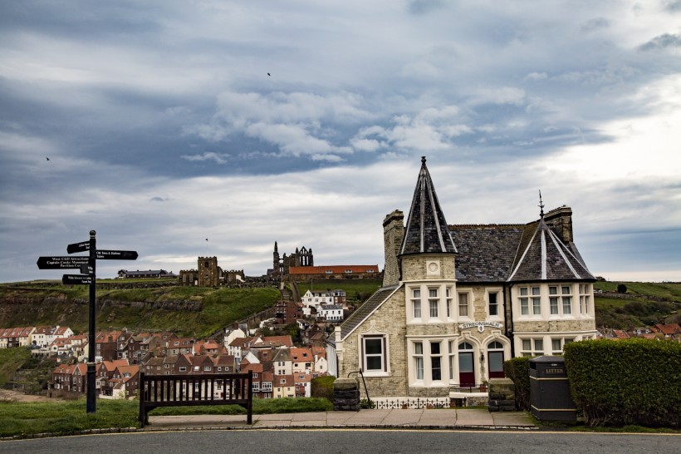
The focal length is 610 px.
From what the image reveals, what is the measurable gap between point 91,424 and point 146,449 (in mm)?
3152

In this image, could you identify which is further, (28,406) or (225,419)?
(28,406)

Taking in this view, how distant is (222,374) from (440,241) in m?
15.3

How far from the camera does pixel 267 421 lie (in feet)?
49.1

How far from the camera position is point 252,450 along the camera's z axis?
11.5 meters

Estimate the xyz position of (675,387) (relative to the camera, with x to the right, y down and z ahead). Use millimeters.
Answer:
(7192, 3449, 13094)

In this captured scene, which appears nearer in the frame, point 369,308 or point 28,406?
point 28,406

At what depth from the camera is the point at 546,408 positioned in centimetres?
1389

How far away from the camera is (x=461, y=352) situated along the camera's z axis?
2814cm

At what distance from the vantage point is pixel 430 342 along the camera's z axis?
26938mm

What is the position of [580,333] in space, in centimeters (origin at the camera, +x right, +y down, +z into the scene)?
(1099, 486, 2798)

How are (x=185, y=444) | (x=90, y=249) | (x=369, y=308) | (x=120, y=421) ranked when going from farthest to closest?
(x=369, y=308), (x=90, y=249), (x=120, y=421), (x=185, y=444)

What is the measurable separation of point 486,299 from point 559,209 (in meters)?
6.50

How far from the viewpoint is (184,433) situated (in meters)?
13.5

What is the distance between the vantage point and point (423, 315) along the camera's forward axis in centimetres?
2706

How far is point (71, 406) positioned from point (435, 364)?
15066 mm

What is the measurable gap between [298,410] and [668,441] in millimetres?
8784

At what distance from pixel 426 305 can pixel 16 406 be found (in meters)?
16.3

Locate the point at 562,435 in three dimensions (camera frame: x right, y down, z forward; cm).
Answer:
(461, 431, 1265)

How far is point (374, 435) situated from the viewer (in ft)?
42.2

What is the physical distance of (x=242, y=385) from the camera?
14.7m

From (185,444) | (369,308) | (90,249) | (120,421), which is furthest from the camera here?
(369,308)
